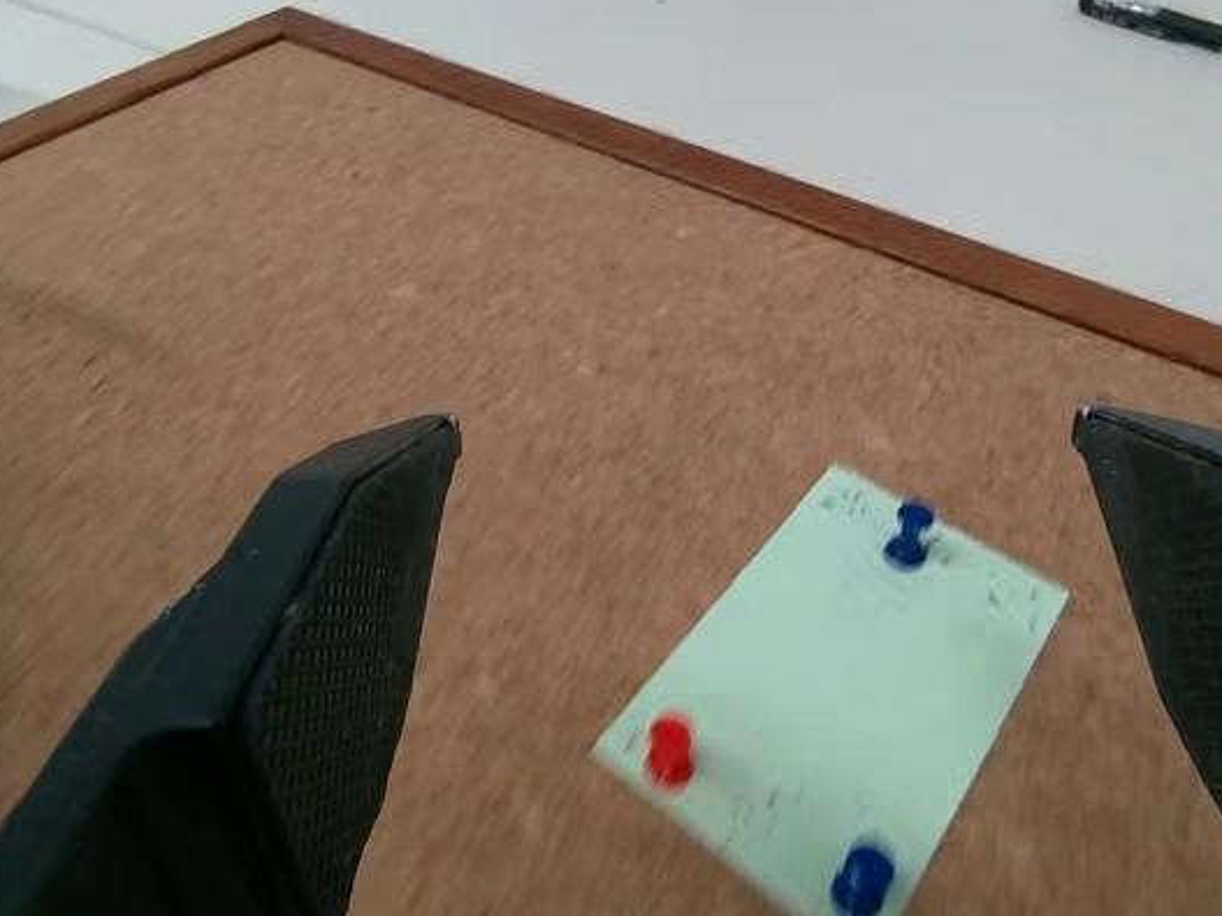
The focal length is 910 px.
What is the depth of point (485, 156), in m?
0.272
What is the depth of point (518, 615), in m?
0.161
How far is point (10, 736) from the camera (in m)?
0.142
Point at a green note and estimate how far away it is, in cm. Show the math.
Position in the image: (833, 715)
Endpoints: (729, 864), (926, 515)
Size in the image = √((926 - 729)² + (864 - 515)²) = 401 px
True size ≈ 6.9 cm
Distance = focal length × true size / size in the image = 910 × 6.9 / 401 = 15.7 cm
